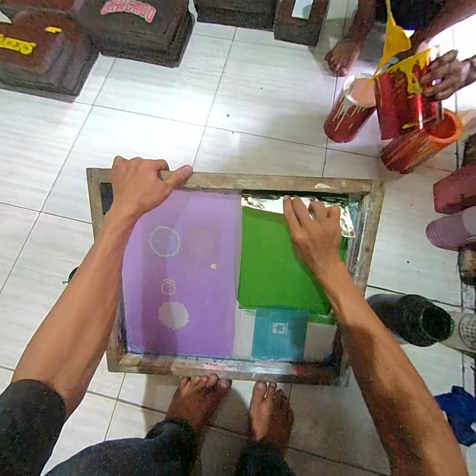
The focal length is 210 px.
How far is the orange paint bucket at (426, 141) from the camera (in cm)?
57.1
